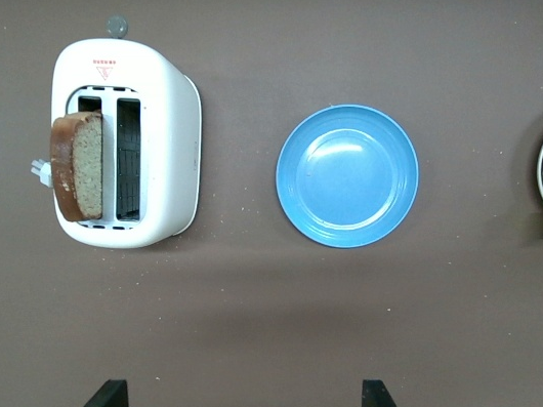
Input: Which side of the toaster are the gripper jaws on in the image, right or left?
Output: right
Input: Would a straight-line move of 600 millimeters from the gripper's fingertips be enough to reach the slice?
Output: Yep.
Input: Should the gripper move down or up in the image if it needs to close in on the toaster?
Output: up
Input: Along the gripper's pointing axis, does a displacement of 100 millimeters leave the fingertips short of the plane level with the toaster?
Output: Yep.
